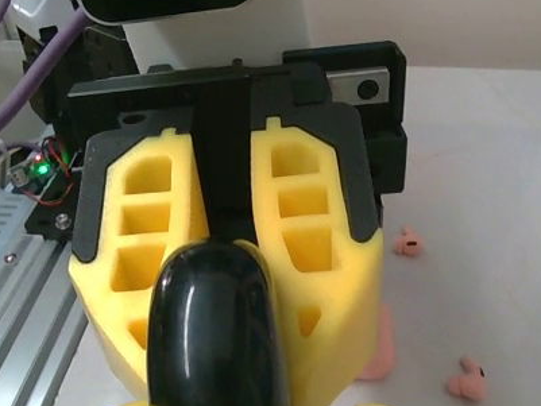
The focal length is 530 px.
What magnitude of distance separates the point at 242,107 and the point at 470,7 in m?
0.64

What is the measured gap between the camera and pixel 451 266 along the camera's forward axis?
1.330 ft

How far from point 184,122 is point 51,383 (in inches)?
10.48

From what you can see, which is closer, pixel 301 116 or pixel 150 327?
pixel 150 327

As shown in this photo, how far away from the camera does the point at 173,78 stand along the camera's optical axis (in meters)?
0.15

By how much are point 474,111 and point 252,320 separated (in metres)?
0.56

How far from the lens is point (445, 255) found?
41.4 cm

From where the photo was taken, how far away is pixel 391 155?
16.0 cm

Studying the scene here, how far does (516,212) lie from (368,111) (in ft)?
1.13

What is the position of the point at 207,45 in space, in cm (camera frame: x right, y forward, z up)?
(-1.8, 15.5, 4.5)

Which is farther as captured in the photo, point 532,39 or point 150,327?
point 532,39

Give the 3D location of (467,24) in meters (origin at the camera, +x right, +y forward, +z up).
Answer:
(0.253, 0.705, 0.228)

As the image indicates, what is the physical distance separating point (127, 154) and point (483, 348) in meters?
0.30

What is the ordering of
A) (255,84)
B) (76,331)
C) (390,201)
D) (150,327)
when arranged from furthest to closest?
(390,201), (76,331), (255,84), (150,327)

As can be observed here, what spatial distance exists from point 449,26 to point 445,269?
424 millimetres

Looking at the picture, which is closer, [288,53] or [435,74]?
[288,53]

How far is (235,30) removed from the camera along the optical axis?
153mm

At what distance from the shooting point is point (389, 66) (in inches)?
6.13

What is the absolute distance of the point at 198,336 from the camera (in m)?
0.07

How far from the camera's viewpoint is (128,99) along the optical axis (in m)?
0.14

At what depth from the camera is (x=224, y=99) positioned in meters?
0.14

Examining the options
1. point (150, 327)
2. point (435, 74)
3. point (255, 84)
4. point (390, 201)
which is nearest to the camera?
point (150, 327)

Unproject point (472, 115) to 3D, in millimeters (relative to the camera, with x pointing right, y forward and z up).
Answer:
(215, 578, 93)
